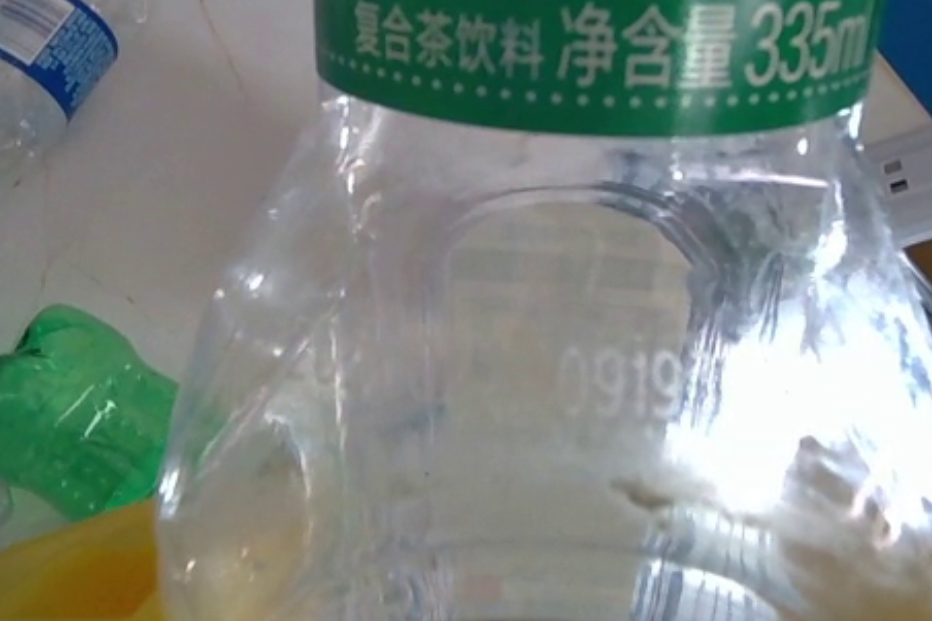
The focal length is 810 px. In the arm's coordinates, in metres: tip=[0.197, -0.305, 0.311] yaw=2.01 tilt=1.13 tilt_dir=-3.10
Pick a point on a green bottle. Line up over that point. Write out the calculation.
Green bottle: pixel (67, 417)
Spot straight below the gripper: (36, 613)
Offset right in the image ≈ -0.016 m (as if seen from straight overhead; perspective puts the point's pixel right of the landing spot)
Offset up in the image ≈ 0.058 m
Image right, in the arm's axes = (cos(yaw), sin(yaw)) = (cos(2.01), sin(2.01)) = (-0.425, 0.905)
Image up, in the arm's axes = (-sin(yaw), cos(yaw)) = (-0.905, -0.425)
Move = offset right × image right + offset up × image up = -0.016 × (-0.425, 0.905) + 0.058 × (-0.905, -0.425) = (-0.046, -0.039) m
Goal = tip + move = (0.197, -0.305) + (-0.046, -0.039) = (0.151, -0.344) m
Length of the move = √((-0.046)² + (-0.039)²) = 0.060 m
Lined up before moving (within 0.02 m)? 0.060 ≥ 0.02, so no
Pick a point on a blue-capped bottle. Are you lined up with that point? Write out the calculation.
Blue-capped bottle: pixel (25, 48)
Spot straight below the gripper: (36, 613)
Offset right in the image ≈ -0.068 m
Offset up in the image ≈ 0.187 m
Image right, in the arm's axes = (cos(yaw), sin(yaw)) = (cos(2.01), sin(2.01)) = (-0.425, 0.905)
Image up, in the arm's axes = (-sin(yaw), cos(yaw)) = (-0.905, -0.425)
Move = offset right × image right + offset up × image up = -0.068 × (-0.425, 0.905) + 0.187 × (-0.905, -0.425) = (-0.140, -0.141) m
Goal = tip + move = (0.197, -0.305) + (-0.140, -0.141) = (0.057, -0.446) m
Length of the move = √((-0.140)² + (-0.141)²) = 0.199 m
Lined up (within 0.02 m)? 0.199 ≥ 0.02, so no
